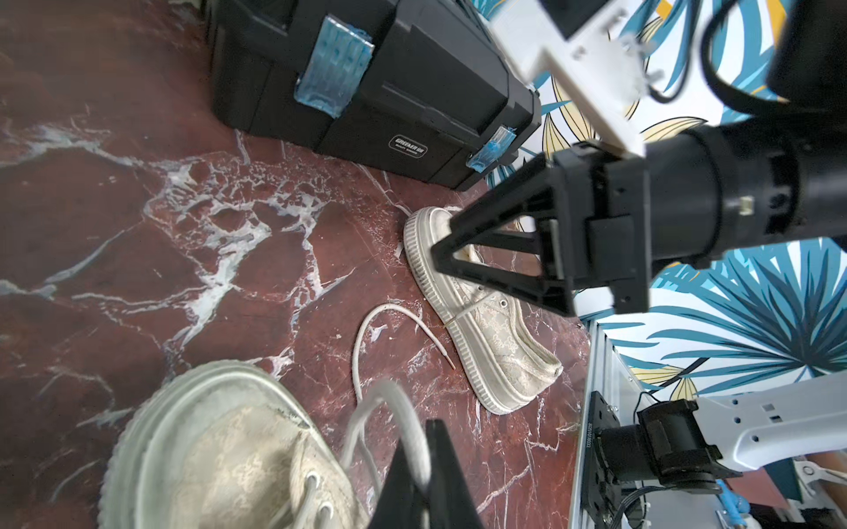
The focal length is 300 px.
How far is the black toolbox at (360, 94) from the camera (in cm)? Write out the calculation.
Actual span ≈ 38.9 cm
Endpoints: (213, 94), (537, 94)
Span in the image = 537 - 213 = 324 px
Distance from the camera = focal length · actual span / span in the image = 300 · 38.9 / 324 = 36.0 cm
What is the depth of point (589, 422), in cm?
47.1
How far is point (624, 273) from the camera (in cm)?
12.8
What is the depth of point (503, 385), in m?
0.321
